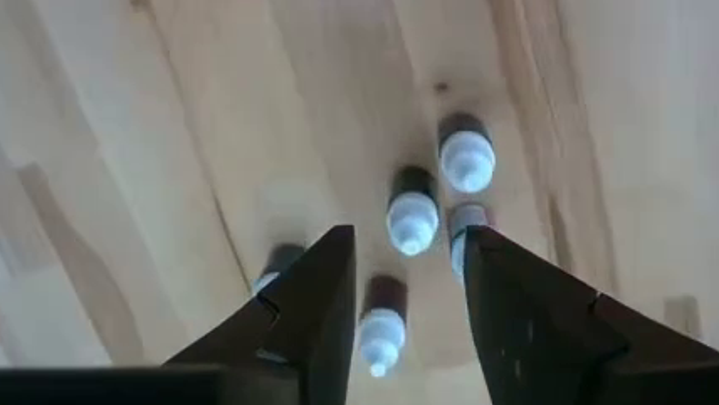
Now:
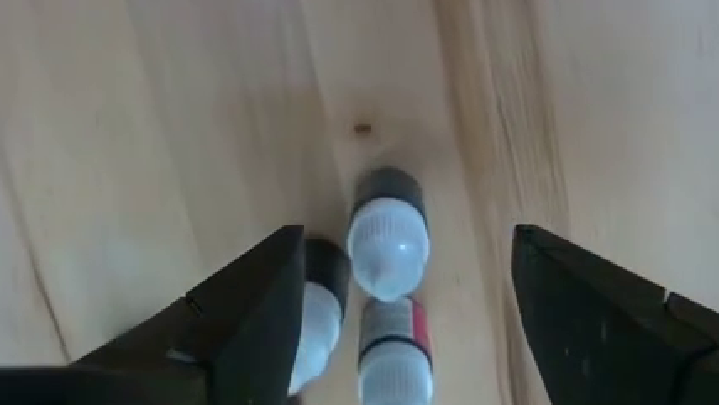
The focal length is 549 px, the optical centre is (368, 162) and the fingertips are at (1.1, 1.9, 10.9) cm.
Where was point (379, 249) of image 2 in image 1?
[464, 160]
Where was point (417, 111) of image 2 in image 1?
[479, 73]
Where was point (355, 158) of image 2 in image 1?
[437, 107]
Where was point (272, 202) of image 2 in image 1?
[381, 143]
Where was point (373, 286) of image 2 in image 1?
[463, 183]
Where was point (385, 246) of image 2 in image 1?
[465, 160]
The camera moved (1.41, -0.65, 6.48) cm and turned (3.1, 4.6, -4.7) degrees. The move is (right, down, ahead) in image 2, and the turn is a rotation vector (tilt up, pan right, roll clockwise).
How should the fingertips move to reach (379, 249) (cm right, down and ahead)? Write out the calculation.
In image 1: (464, 160)
Lens distortion: small
Corrected for the turn = (464, 160) rotated by (-3.1, -4.6, 4.7) degrees = (418, 196)
Shift in y = 196 − 249 = -53 px
Pixels from centre = 196 − 162 = 34 px
Depth = (focal length × move down − pixels from centre × move ahead) ÷ shift = (549 × (-0.65) − 34 × 6.48) ÷ (-53) = (-356.85 − 220.32) ÷ (-53) = -577.17 ÷ (-53) = 10.9 cm
Right of the camera = (x − centre x) × depth ÷ focal length = (379 − 368) × 10.9 ÷ 549 = 0.2 cm
Down from the camera = (y − centre y) × depth ÷ focal length = (249 − 162) × 10.9 ÷ 549 = 1.7 cm
From the fingertips = (right, down, depth) − fingertips = (0.2, 1.7, 10.9) − (1.1, 1.9, 10.9) = (-0.9, -0.2, 0.0) cm
Would the fingertips close on that exact spot? yes
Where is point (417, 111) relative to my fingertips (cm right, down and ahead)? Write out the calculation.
In image 1: (479, 73)
Lens distortion: small
Corrected for the turn = (479, 73) rotated by (-3.1, -4.6, 4.7) degrees = (439, 112)
Shift in x = 439 − 417 = 22 px
Pixels from centre = 439 − 368 = 71 px
Depth = (focal length × move right − pixels from centre × move ahead) ÷ shift = (549 × 1.41 − 71 × 6.48) ÷ 22 = (774.09 − 460.08) ÷ 22 = 314.01 ÷ 22 = 14.3 cm
Right of the camera = (x − centre x) × depth ÷ focal length = (417 − 368) × 14.3 ÷ 549 = 1.3 cm
Down from the camera = (y − centre y) × depth ÷ focal length = (111 − 162) × 14.3 ÷ 549 = -1.3 cm
From the fingertips = (right, down, depth) − fingertips = (1.3, -1.3, 14.3) − (1.1, 1.9, 10.9) = (0.2, -3.2, 3.4) cm
Would the fingertips close on that exact spot? no
